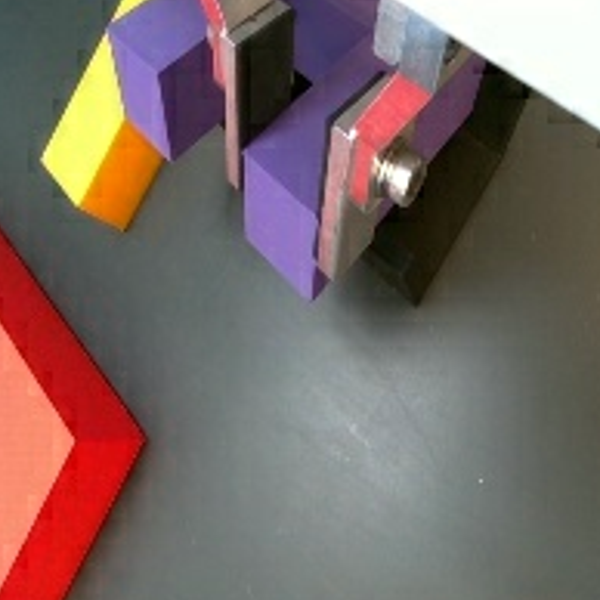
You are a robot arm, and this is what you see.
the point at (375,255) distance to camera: 17.4 cm
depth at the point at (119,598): 23.9 cm
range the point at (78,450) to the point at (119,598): 7.6 cm
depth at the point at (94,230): 27.7 cm
